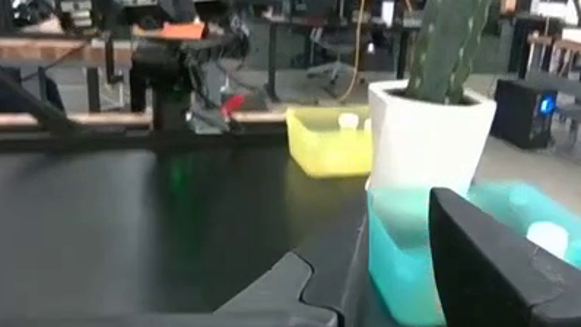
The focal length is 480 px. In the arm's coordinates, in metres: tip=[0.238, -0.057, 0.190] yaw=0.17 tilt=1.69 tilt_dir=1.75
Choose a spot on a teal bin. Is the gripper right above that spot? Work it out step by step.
Teal bin: pixel (521, 208)
Where the gripper would land: below the picture
Offset right in the picture ≈ 0.164 m
Offset up in the picture ≈ 0.339 m
Picture right, in the arm's axes = (cos(yaw), sin(yaw)) = (cos(0.17), sin(0.17)) = (0.986, 0.169)
Picture up, in the arm's axes = (-sin(yaw), cos(yaw)) = (-0.169, 0.986)
Move = offset right · picture right + offset up · picture up = 0.164 · (0.986, 0.169) + 0.339 · (-0.169, 0.986) = (0.104, 0.362) m
Target = tip + move = (0.238, -0.057) + (0.104, 0.362) = (0.342, 0.305) m
Length of the move = √(0.104² + 0.362²) = 0.377 m
Lined up (within 0.02 m)? 0.377 ≥ 0.02, so no
